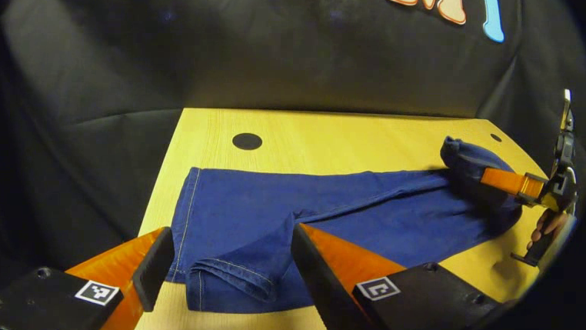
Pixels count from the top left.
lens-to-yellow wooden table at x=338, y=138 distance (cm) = 50.7
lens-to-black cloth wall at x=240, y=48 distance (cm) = 41.5
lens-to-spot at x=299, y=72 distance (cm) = 48.5
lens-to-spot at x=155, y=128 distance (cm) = 49.9
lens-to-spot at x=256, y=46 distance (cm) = 42.0
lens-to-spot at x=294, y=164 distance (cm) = 41.7
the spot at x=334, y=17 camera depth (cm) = 40.1
